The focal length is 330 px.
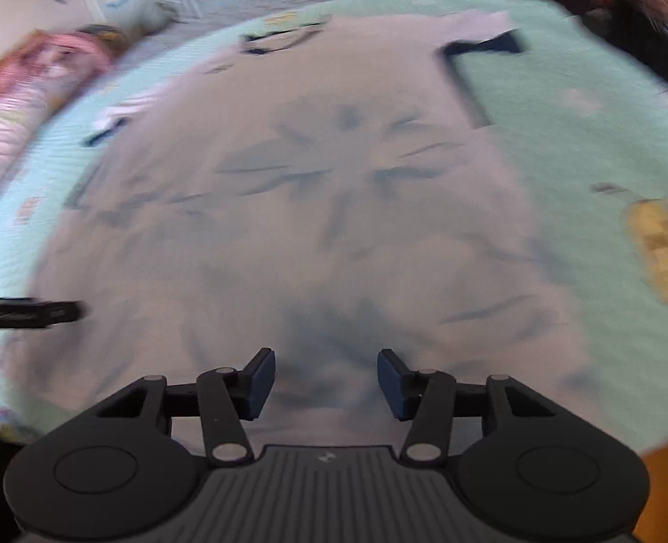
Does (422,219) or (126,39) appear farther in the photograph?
(126,39)

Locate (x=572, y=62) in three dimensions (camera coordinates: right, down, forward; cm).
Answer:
(34.0, -30.0, 30.2)

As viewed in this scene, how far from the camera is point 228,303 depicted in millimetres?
198

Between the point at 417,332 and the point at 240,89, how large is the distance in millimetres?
399

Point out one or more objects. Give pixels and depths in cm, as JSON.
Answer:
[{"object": "T-shirt", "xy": [328, 202], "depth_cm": 22.8}]

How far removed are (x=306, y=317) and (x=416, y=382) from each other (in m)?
0.094

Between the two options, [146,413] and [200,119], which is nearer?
[146,413]

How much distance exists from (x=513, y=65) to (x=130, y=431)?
1.562 ft

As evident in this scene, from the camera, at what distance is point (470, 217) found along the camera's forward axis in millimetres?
194

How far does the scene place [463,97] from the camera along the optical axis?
27.3 cm

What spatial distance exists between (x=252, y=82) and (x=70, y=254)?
32.5 centimetres

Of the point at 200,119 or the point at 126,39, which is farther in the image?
the point at 126,39

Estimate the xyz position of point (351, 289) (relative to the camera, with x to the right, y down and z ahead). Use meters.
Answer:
(0.010, 0.010, 0.185)

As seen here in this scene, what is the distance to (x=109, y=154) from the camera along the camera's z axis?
0.412 metres

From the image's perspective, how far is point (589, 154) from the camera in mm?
211

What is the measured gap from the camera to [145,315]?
20.7cm

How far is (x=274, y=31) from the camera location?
1.866 ft

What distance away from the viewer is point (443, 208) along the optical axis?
20.3cm
